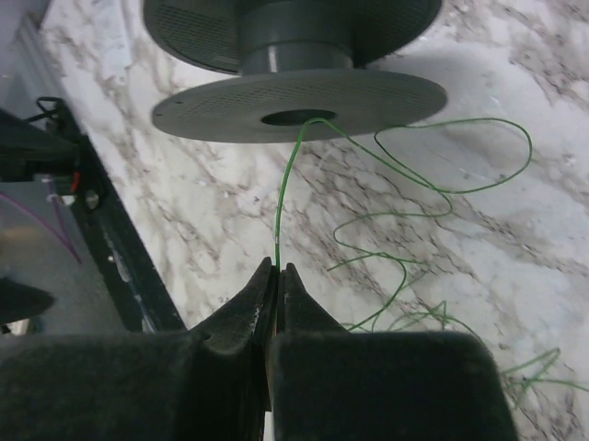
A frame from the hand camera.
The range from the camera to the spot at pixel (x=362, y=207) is 0.35m.
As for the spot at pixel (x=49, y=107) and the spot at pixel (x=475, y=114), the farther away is the spot at pixel (x=49, y=107).
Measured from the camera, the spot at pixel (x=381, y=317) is 0.35m away.
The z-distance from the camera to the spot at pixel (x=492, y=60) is 0.28m.
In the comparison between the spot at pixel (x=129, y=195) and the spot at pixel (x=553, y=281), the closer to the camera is the spot at pixel (x=553, y=281).
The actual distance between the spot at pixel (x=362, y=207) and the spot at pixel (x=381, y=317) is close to 0.11m.
